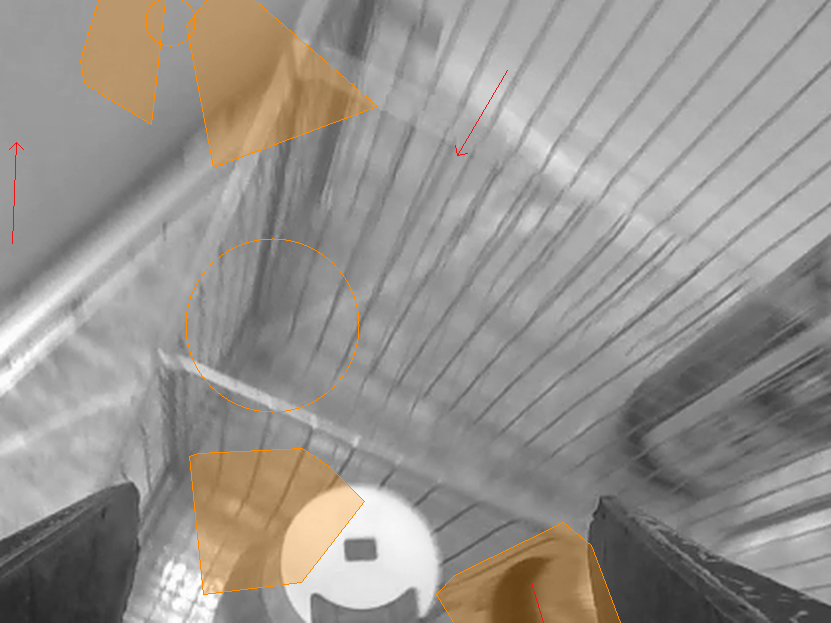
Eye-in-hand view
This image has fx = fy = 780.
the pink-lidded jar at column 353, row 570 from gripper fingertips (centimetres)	7.3
